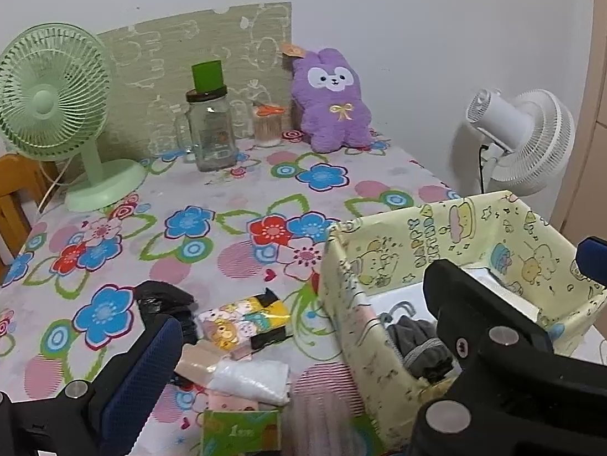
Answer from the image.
1. I need to know whether the purple plush is too wide for fingers that open to 300 millimeters. Is it? Write 1 for yes and 0 for no.
0
2. relative to the white fan at (524, 139), is the cartoon tissue pack down or up in the photo
down
3. Up or down: where is the green desk fan at (54, 106) in the image relative to the white cloth packet?
up
4. quick depth q: does the small jar need to go farther from the cam or closer to the cam to get to the white cloth packet?
closer
5. Does the white cloth packet need to move down or up in the image so that it reaches the purple plush?
up
6. In terms of the image's left and right, which way does the cartoon tissue pack go to reach the white fan at (524, 139)?
right
7. If the gripper picked up the white cloth packet, would it bring it closer to the camera or farther from the camera to place it at the white fan at (524, 139)?
farther
8. Could you check if the white cloth packet is to the left or right of the white fan at (524, 139) in this image?
left
